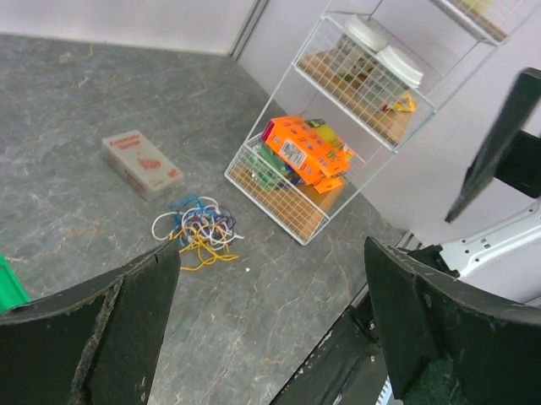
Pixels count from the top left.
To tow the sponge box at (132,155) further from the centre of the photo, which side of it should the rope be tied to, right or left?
left
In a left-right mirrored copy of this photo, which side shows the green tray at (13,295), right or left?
right
